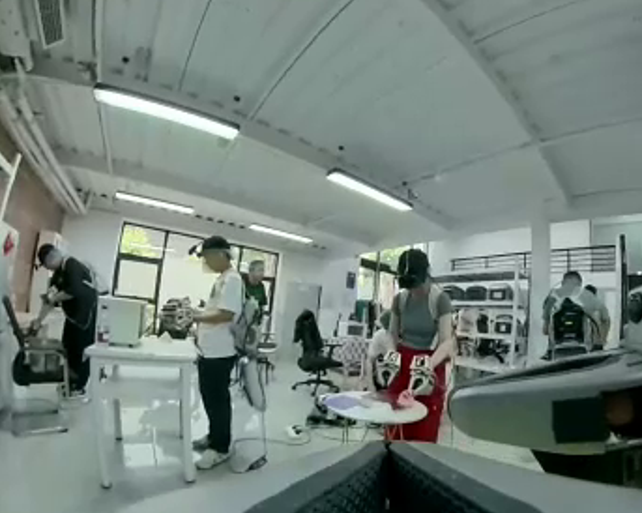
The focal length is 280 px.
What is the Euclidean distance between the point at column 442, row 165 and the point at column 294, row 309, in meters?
about 4.008 m
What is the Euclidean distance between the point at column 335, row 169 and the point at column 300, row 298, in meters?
about 3.376 m
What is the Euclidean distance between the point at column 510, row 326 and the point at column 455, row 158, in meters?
about 2.306 m
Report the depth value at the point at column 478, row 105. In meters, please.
about 2.147 m
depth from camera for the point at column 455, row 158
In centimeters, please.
about 299.0 cm
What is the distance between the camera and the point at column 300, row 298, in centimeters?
about 588.7 cm
